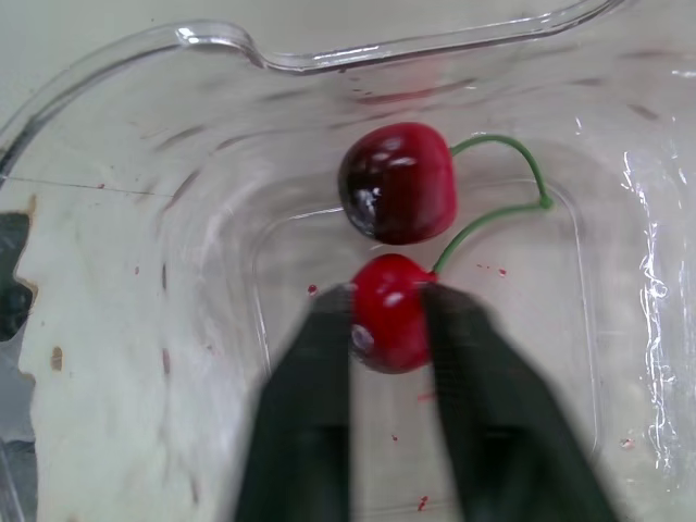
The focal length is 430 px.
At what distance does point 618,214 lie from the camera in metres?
0.121

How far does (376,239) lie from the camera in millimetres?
114

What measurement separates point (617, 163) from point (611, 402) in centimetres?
7.1

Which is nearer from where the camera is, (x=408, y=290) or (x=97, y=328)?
(x=408, y=290)

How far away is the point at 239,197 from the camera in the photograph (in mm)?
126

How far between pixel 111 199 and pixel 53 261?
0.027 meters

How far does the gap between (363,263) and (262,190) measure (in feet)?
0.119

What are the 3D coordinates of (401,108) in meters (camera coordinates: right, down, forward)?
(0.015, -0.043, 0.119)

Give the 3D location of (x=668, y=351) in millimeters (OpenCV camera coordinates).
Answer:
(94, 26, 125)

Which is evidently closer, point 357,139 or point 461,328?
point 461,328

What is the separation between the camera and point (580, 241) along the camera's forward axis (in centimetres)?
12.3

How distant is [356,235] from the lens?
0.125 m

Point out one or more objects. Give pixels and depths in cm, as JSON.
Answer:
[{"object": "green stem", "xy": [546, 202], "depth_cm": 12.2}]

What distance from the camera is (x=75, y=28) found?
120 millimetres

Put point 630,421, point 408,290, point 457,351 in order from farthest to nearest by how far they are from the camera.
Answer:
point 630,421 → point 408,290 → point 457,351

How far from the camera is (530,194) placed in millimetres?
122

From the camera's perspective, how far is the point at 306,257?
12.7 centimetres

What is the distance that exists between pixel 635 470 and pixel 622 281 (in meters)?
0.059
